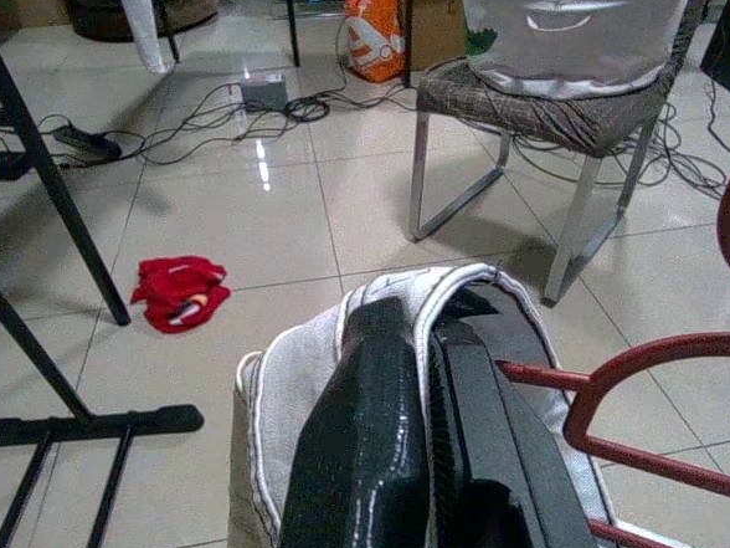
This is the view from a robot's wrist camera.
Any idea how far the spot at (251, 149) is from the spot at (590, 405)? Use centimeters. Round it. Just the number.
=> 169
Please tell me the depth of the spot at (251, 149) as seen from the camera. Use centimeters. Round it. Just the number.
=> 169
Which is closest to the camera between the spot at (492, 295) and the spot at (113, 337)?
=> spot at (492, 295)
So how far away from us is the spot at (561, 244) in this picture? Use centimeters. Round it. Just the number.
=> 101
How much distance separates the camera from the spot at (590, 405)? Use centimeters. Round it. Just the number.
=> 12
